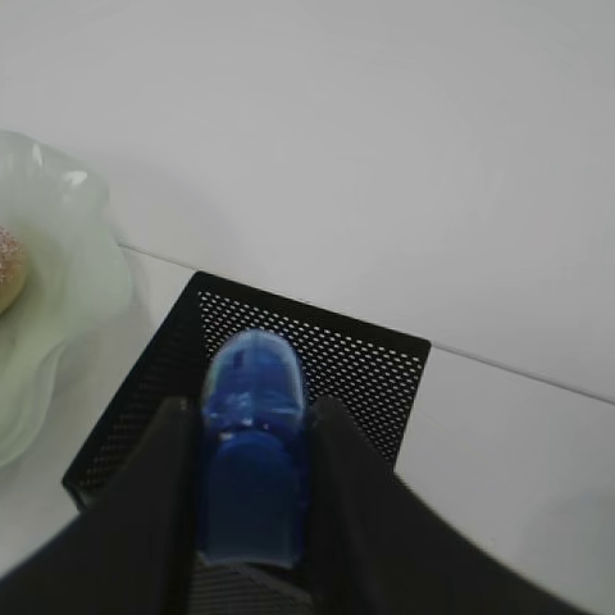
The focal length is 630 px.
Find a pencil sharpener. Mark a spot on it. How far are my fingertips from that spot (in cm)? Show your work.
Where the fingertips would meet: at (247, 414), depth ~ 12.1 cm
Pencil sharpener: at (251, 442), depth ~ 9.7 cm
Forward = object depth - fingertip depth = 9.7 - 12.1 = -2.4 cm
Right of the fingertips ~ 0.1 cm
Down from the fingertips ~ -0.1 cm
Total distance = sqrt(forward**2 + right**2 + down**2) = sqrt((-2.4)**2 + 0.1**2 + (-0.1)**2) = 2.4 cm
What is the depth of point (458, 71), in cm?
44.8
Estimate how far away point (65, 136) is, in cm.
41.7
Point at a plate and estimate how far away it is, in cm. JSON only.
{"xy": [46, 372], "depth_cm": 24.1}
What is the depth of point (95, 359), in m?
0.300
